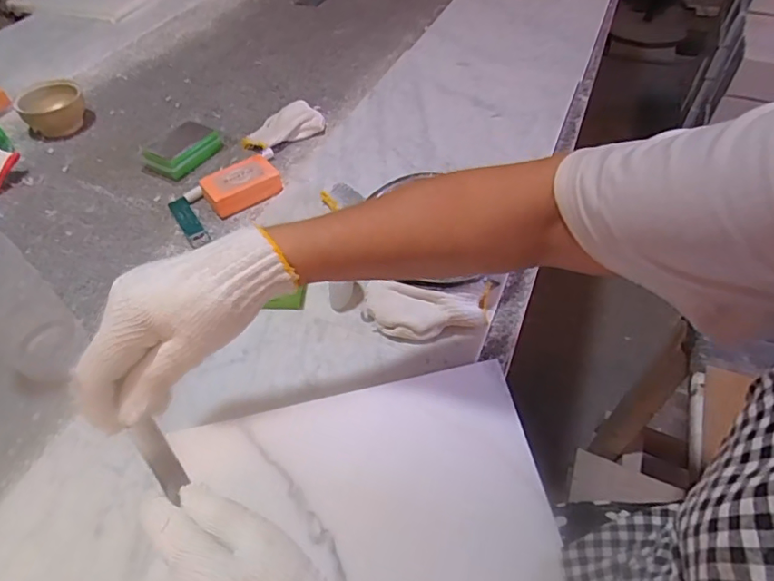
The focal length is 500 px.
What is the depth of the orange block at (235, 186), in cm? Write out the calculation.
Endpoints: (208, 201), (277, 169)
Real size ≈ 9.9 cm
Size in the image = √((277 - 208)² + (201 - 169)²) = 76 px
Distance = focal length × real size / size in the image = 500 × 9.9 / 76 = 65.1 cm
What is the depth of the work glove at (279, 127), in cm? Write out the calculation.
Endpoints: (243, 144), (320, 111)
Real size ≈ 12.4 cm
Size in the image = √((320 - 243)² + (144 - 111)²) = 84 px
Distance = focal length × real size / size in the image = 500 × 12.4 / 84 = 73.8 cm
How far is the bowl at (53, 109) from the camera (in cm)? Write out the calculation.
Endpoints: (14, 108), (85, 108)
Real size ≈ 11.3 cm
Size in the image = 85 - 14 = 71 px
Distance = focal length × real size / size in the image = 500 × 11.3 / 71 = 79.6 cm
